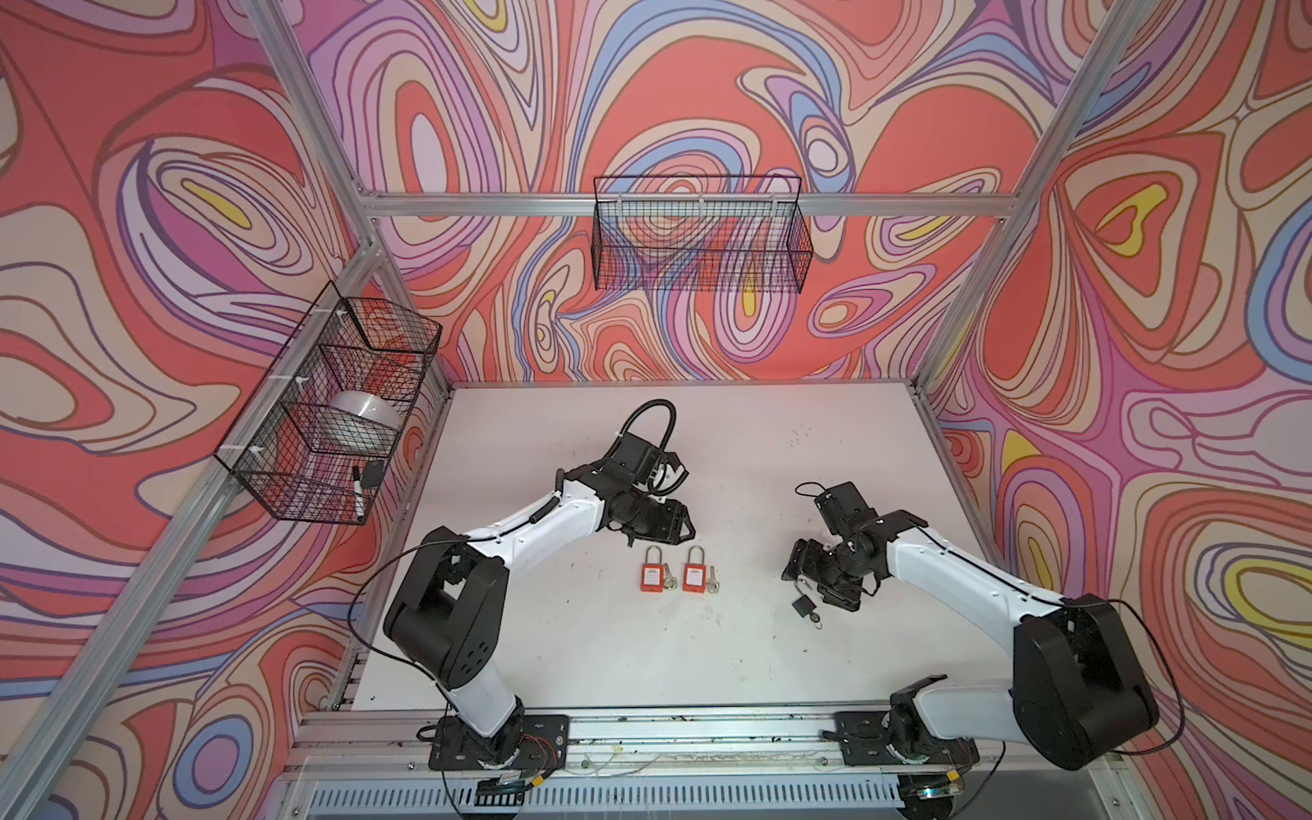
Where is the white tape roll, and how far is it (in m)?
(352, 419), 0.704 m
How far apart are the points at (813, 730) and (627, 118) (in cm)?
103.0
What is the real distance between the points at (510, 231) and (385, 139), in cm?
24.1
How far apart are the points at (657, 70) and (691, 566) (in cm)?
83.6
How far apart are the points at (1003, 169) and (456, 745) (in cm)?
132.7
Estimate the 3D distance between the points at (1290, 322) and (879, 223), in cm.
59.7
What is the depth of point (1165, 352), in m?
0.669
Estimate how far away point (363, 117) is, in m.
0.823
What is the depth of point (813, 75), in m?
0.809
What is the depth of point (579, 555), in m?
0.945
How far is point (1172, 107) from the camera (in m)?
0.670
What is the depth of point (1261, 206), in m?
0.563
